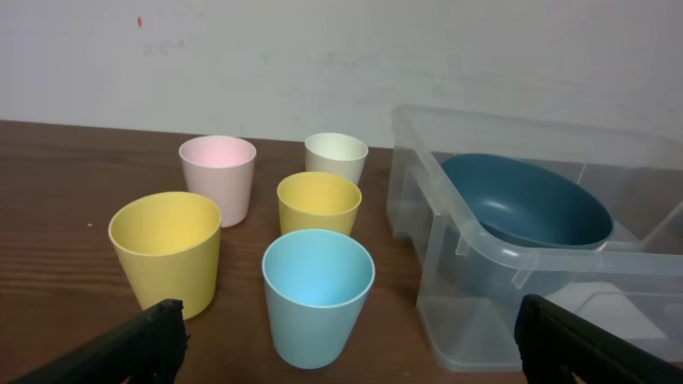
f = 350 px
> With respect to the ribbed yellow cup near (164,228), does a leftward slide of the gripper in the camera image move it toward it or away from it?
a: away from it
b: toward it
b
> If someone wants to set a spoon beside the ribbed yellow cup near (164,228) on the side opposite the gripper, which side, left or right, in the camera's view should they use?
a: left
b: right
a
